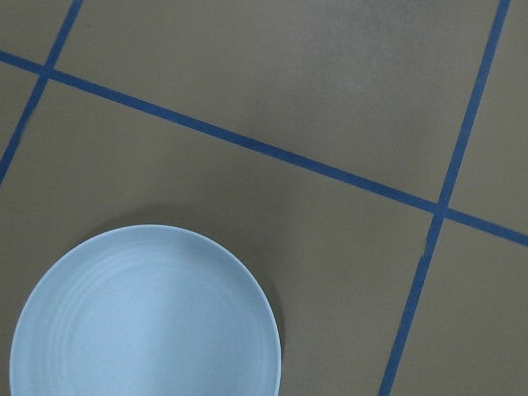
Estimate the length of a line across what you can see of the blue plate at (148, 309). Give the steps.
Physical size: about 21.5 cm
Edges: (23, 310), (270, 310)
Size in the image = 270 - 23 = 247 px
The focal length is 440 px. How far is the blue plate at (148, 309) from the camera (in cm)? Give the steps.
Distance = focal length * physical size / size in the image = 440 * 21.5 / 247 = 38.3 cm
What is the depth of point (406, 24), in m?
0.44
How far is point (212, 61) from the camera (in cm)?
43.6
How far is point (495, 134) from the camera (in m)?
0.43
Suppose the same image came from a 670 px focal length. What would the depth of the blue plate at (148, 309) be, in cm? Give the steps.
Distance = focal length * physical size / size in the image = 670 * 21.5 / 247 = 58.3 cm
